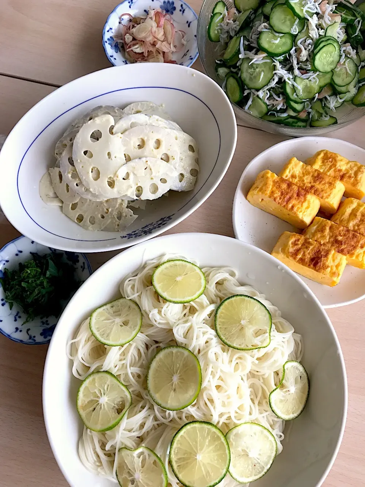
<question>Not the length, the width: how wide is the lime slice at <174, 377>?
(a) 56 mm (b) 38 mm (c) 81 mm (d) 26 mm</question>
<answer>b</answer>
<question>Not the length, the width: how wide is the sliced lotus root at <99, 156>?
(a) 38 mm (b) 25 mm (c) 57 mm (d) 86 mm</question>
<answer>c</answer>
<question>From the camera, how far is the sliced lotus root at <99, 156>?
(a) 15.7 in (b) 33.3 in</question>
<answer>a</answer>
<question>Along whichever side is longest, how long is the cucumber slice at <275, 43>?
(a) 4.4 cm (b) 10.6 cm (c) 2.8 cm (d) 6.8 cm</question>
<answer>c</answer>
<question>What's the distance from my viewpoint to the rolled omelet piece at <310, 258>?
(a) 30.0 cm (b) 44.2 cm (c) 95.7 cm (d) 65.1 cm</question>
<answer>b</answer>
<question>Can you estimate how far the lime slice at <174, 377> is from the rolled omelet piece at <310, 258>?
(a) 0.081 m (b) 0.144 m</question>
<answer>b</answer>
